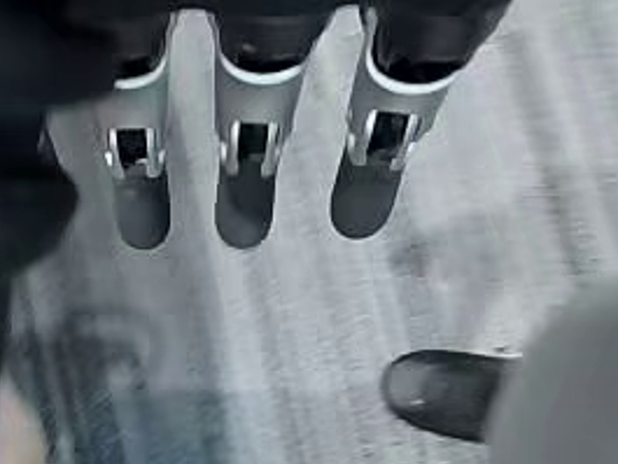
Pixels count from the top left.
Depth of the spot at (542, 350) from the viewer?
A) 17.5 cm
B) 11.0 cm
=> B
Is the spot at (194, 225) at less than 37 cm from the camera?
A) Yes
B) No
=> B
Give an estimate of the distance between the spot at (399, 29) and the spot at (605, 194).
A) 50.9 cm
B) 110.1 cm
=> A
